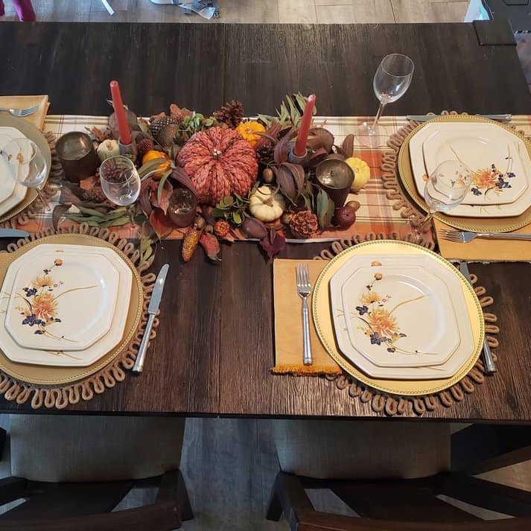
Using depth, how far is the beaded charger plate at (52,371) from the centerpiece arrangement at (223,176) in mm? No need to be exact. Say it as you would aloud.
Four hundred ninety-eight millimetres
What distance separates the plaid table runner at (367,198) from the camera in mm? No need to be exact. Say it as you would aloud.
One thousand three hundred twenty-seven millimetres
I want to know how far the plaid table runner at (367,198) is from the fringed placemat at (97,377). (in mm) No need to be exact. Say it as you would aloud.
Six hundred seventy-five millimetres
